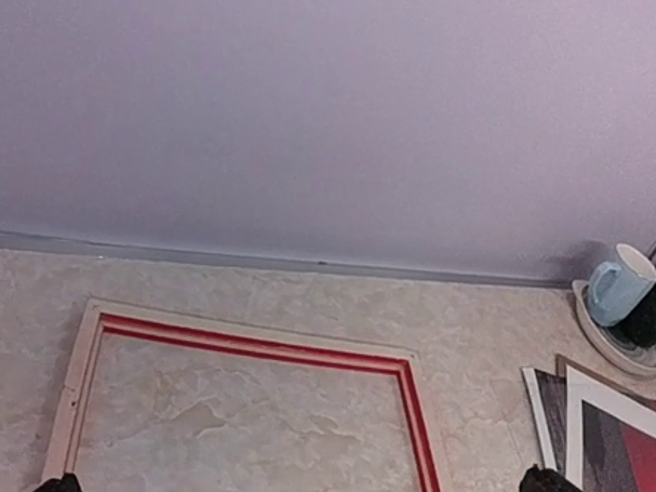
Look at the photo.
Tell me if the spot at pixel (345, 286) is farther away than the spot at pixel (33, 212).
Options: Yes | No
Yes
How far is the spot at pixel (345, 313) to the spot at pixel (621, 98)?
Options: 173 centimetres | 46 centimetres | 89 centimetres
46 centimetres
The spot at pixel (267, 214) is it farther from camera than the spot at pixel (181, 384)?
Options: No | Yes
Yes
I want to know how far the spot at pixel (148, 188) is from the spot at pixel (181, 384).
Options: 21 centimetres | 14 centimetres | 10 centimetres
21 centimetres
Camera distance of the spot at pixel (621, 98)?
Options: 32 centimetres | 17 centimetres | 9 centimetres | 60 centimetres
60 centimetres
